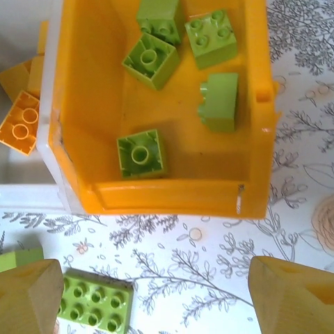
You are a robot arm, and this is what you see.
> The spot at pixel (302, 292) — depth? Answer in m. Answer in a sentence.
The z-distance from the camera to the spot at pixel (302, 292) is 0.067 m.
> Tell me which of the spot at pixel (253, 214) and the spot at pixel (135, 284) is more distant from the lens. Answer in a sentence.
Of the spot at pixel (253, 214) and the spot at pixel (135, 284), the one farther from the camera is the spot at pixel (135, 284).
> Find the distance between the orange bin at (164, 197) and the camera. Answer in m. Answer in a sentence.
The orange bin at (164, 197) lies at roughly 0.168 m from the camera.
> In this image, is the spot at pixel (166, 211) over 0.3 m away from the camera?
no
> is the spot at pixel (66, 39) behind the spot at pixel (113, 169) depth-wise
no
